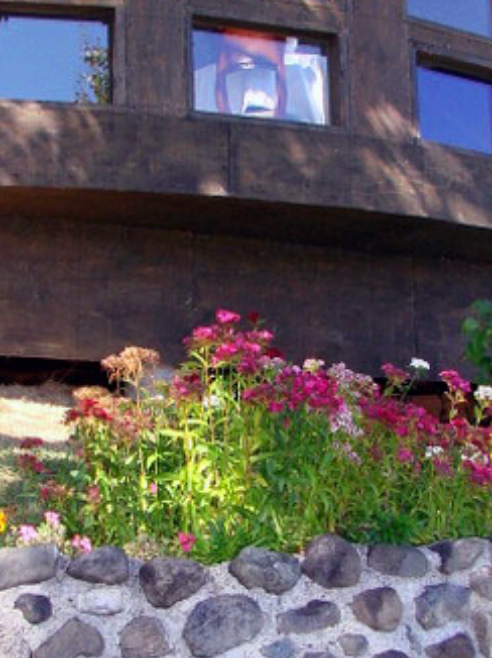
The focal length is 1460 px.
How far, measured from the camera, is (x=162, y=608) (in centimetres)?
515

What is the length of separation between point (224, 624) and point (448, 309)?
6.20 m

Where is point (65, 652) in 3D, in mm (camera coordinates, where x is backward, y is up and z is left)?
(-4957, -1107, 617)

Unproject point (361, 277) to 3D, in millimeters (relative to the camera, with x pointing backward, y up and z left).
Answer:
(-10662, 373, -845)

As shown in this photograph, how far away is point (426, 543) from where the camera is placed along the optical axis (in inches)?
222

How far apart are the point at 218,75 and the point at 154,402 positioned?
4136 millimetres

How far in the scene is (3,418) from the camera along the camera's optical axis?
30.1 feet

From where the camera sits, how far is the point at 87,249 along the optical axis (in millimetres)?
9963

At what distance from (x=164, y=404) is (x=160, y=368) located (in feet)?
12.1

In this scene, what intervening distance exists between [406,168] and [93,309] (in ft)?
7.66

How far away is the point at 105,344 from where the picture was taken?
983cm

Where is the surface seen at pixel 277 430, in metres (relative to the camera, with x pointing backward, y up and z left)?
(-5.80, -0.41, -0.12)

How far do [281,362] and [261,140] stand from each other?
3.72 m

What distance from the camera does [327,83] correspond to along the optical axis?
10163 mm

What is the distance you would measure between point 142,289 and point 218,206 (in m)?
0.83

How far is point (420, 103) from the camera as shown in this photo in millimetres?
10531

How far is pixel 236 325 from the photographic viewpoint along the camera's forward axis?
10.2 meters

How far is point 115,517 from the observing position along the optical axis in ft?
18.4

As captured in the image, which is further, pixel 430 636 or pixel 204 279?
pixel 204 279

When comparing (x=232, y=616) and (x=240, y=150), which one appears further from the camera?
(x=240, y=150)
